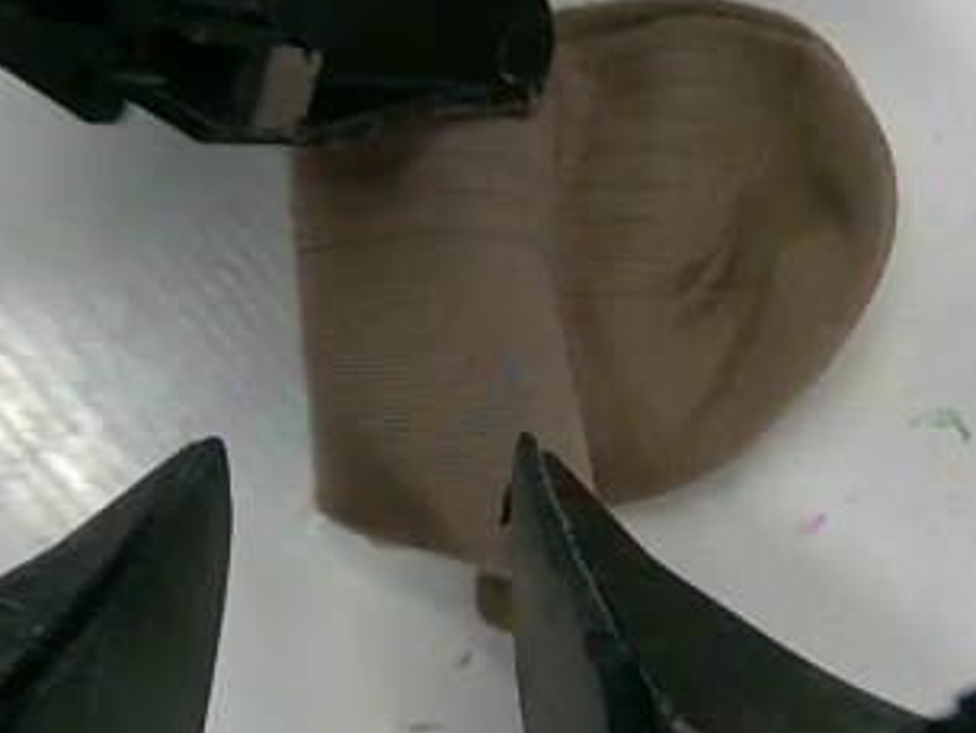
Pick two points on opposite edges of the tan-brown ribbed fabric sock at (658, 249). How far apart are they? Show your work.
Real size ≈ 10.5 cm
Edges: (316, 427), (881, 134)
Size in the image = √((881 - 316)² + (427 - 134)²) = 636 px
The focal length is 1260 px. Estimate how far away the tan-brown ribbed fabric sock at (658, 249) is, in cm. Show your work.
Distance = focal length · real size / size in the image = 1260 · 10.5 / 636 = 20.8 cm
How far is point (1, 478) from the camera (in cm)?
22.2
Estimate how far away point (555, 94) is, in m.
0.213
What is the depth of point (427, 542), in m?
0.186
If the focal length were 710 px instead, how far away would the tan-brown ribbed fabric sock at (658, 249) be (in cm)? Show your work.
Distance = focal length · real size / size in the image = 710 · 10.5 / 636 = 11.7 cm
